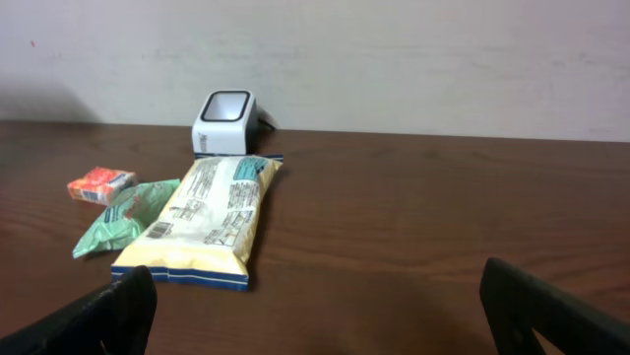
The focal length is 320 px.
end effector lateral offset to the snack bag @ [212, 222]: Left by 0.107 m.
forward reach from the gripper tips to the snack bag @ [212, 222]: 0.212 m.
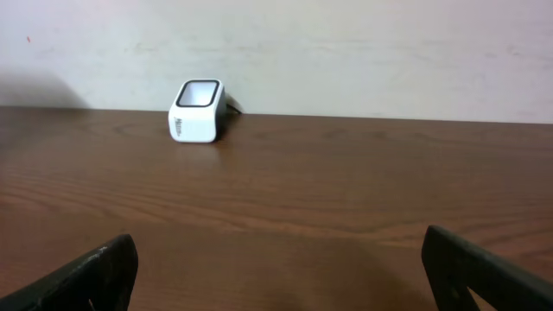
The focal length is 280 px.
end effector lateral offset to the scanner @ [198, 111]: Left by 0.135 m.
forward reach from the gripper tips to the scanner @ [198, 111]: 0.405 m.
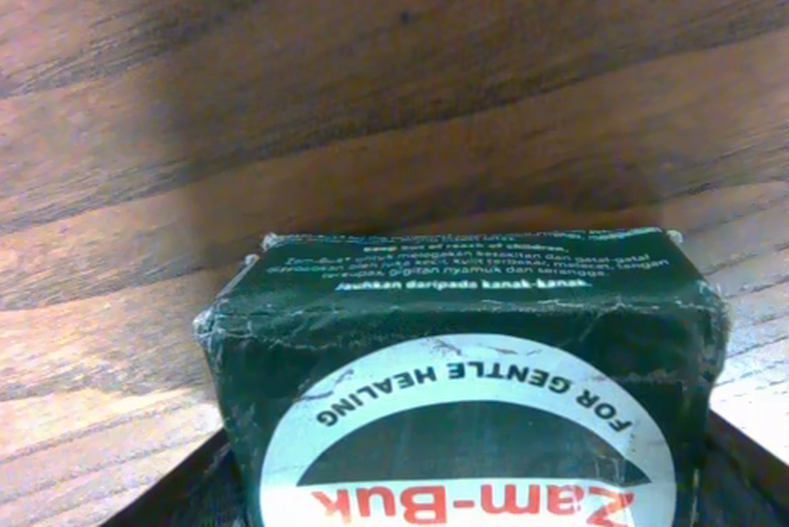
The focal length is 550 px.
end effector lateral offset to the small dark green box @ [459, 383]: Right by 0.001 m.
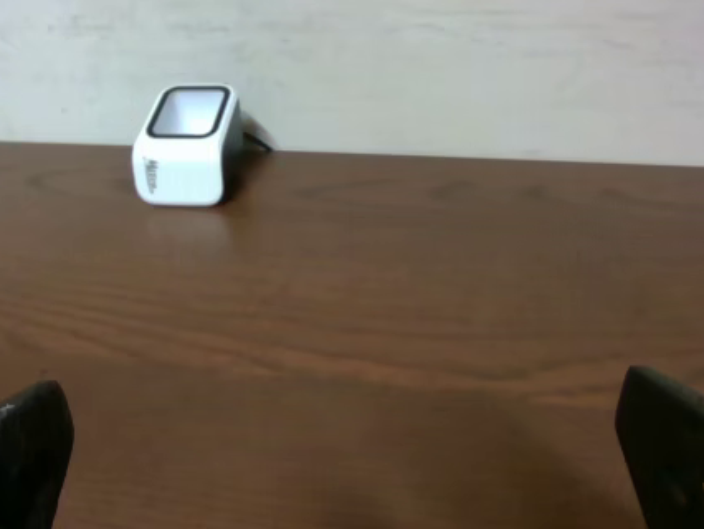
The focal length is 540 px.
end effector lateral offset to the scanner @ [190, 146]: Left by 0.134 m.
